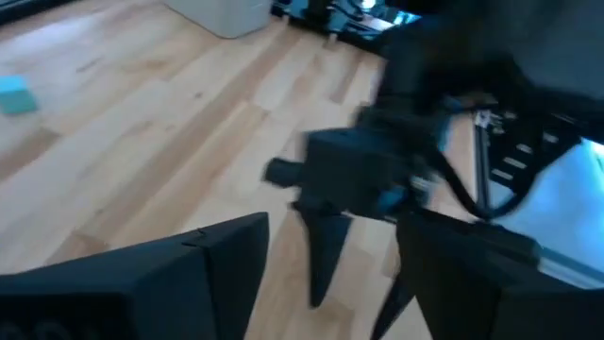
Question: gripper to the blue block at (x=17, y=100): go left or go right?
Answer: Left.

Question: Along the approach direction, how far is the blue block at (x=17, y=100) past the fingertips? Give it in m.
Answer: About 0.253 meters.

